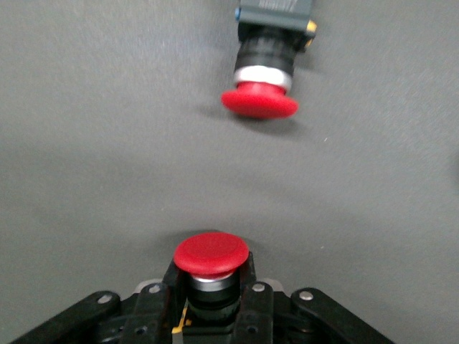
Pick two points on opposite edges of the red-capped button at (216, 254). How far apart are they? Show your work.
Actual size ≈ 3.9 cm
Edges: (174, 254), (248, 254)
Size in pixels = 248 − 174 = 74 px
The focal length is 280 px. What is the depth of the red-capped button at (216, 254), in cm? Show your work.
Depth = focal length × actual size ÷ size in pixels = 280 × 3.9 ÷ 74 = 14.8 cm
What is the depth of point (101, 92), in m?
0.160
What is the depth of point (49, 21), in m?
0.156
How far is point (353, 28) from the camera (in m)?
0.152
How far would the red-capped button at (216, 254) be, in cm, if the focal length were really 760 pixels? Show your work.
Depth = focal length × actual size ÷ size in pixels = 760 × 3.9 ÷ 74 = 40.1 cm
